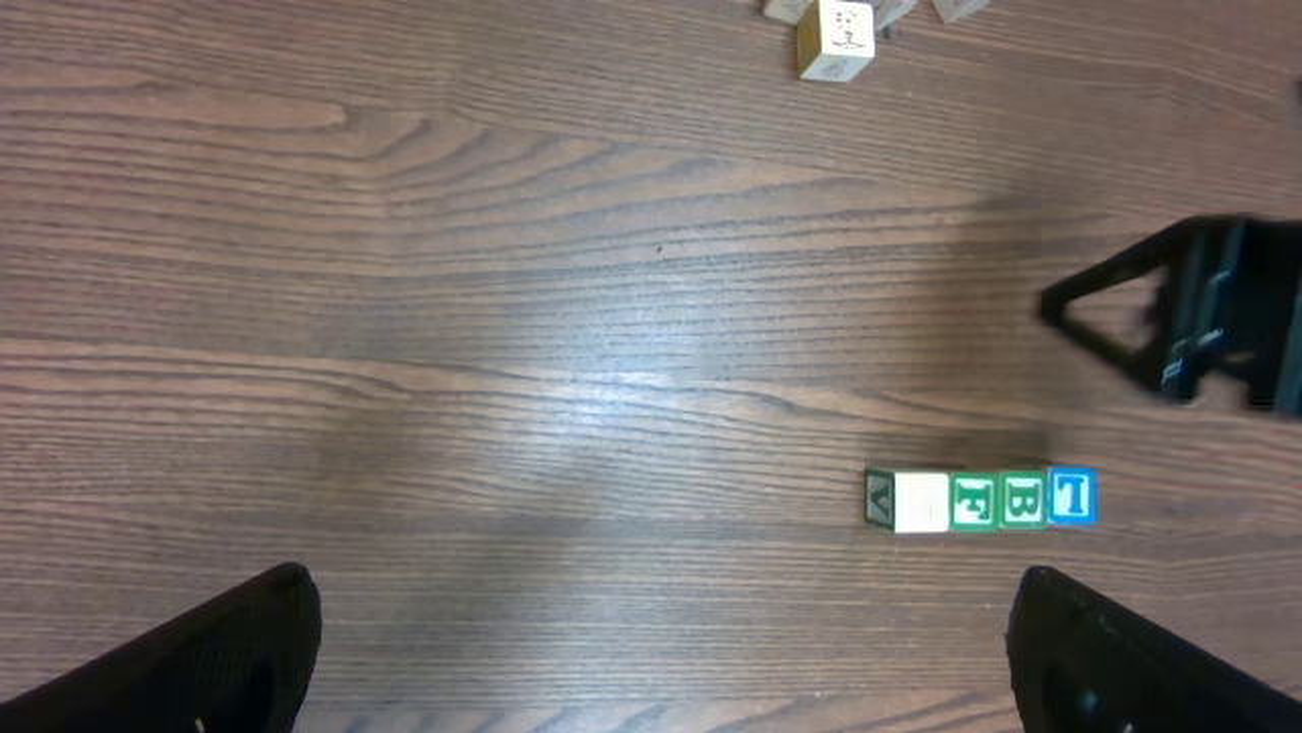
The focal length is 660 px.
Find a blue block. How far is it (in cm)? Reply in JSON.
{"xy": [1073, 481], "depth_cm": 35.2}
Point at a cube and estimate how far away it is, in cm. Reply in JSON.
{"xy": [906, 495], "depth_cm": 33.2}
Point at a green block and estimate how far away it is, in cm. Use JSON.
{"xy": [973, 487], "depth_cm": 33.9}
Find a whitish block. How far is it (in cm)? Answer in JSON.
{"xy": [835, 31], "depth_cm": 34.2}
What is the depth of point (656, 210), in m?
0.346
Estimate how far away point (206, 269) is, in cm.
29.8
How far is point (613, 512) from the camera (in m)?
0.330
